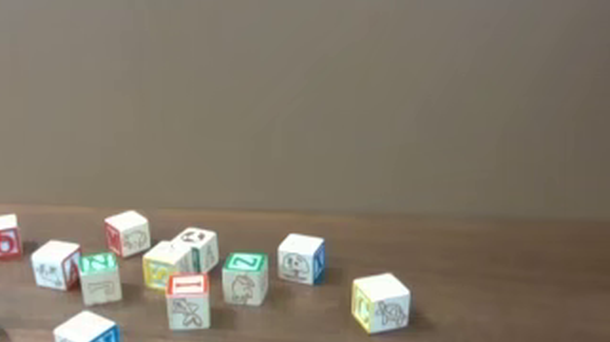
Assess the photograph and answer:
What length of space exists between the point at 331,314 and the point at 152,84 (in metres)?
0.292

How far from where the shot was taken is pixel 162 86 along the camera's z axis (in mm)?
602

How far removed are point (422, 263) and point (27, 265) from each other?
1.154ft

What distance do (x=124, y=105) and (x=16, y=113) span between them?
12.1 cm

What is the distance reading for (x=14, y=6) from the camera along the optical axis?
1.909 feet

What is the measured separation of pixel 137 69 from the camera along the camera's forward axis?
1.961 feet

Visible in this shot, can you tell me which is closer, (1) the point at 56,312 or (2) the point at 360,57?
(1) the point at 56,312

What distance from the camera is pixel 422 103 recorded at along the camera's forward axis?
1.950 feet

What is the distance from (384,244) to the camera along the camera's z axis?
0.574 meters

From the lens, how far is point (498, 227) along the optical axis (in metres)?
0.611

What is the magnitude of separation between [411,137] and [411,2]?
0.402ft

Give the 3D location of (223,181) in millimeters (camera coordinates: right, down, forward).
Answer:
(-85, 11, 635)

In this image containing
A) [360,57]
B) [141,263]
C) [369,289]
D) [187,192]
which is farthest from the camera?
[187,192]

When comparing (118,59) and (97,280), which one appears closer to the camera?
(97,280)

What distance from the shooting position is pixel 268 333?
0.438m

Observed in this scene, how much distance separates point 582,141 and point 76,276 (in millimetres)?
467

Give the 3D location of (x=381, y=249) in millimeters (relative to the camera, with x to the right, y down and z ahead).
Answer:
(67, 72, 565)

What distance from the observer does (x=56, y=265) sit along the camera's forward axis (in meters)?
0.480

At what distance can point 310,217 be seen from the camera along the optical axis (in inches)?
24.74

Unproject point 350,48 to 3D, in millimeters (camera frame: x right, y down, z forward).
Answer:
(39, -109, 580)

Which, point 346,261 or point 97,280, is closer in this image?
point 97,280

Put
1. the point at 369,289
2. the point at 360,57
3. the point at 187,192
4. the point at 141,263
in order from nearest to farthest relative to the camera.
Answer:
the point at 369,289 → the point at 141,263 → the point at 360,57 → the point at 187,192

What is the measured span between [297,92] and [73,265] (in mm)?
261
